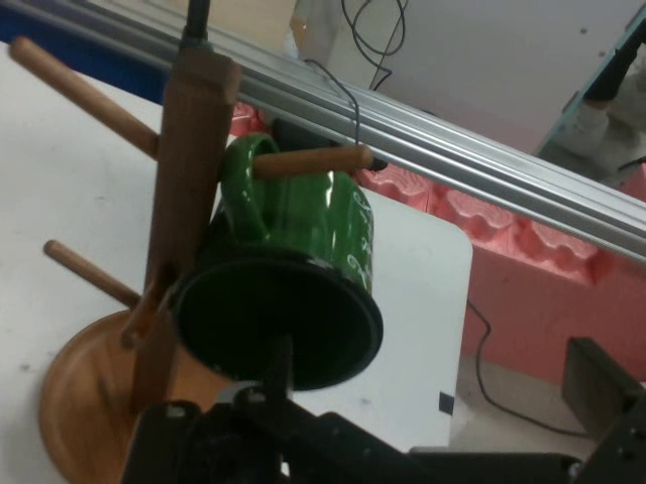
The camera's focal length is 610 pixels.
> What's the distance from my viewpoint to the surface at (521, 226) (m)? Roughly is fine.
1.03 m
> Could you tell me how far apart the green mug near (292, 292) and the surface at (597, 93) really are (m)? Roughly is fine.
1.57 m
> Find the depth of the green mug near (292, 292). (Unit: m) Roughly is fine.
0.28 m
> In the actual world, the surface at (474, 65) is how far from the surface at (521, 226) (m)? Roughly is fine.
0.29 m
> If I'm looking through this camera, how far away is the surface at (282, 284) (m)? Roughly is fine.
0.28 m
> Give me the range from the camera to the surface at (474, 65). (Unit: m) Roughly is fine.
0.92 m
